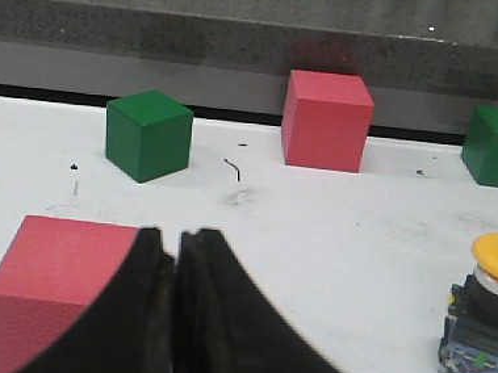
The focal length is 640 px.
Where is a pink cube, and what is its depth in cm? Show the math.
Position in the image: (330, 105)
Endpoints: (321, 167), (333, 74)
Span in the image = √((333 − 321)² + (167 − 74)²) = 94 px
Real span ≈ 7.8 cm
Distance = focal length × real span / span in the image = 640 × 7.8 / 94 = 53.1 cm
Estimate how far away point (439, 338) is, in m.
0.360
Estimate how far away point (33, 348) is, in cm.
28.4
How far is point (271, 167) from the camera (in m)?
0.515
